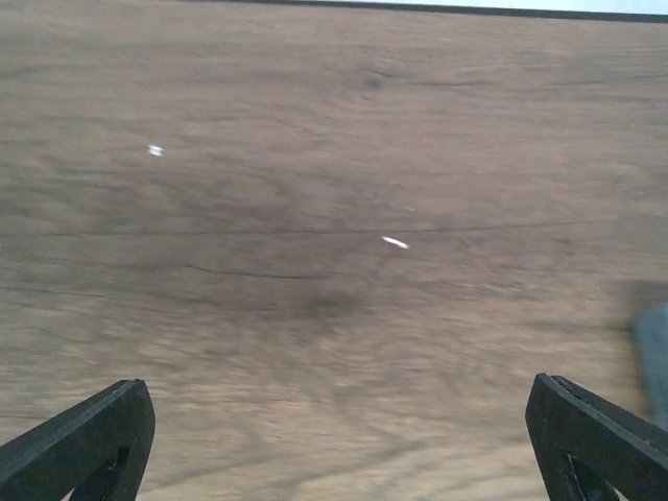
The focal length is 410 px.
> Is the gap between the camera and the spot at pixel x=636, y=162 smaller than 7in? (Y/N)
N
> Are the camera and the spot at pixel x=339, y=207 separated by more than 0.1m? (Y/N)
Y
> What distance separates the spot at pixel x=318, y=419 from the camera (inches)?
around 9.0in
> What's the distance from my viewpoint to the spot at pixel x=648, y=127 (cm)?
around 33.9cm
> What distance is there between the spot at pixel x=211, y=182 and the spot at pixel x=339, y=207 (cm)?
around 9.1cm
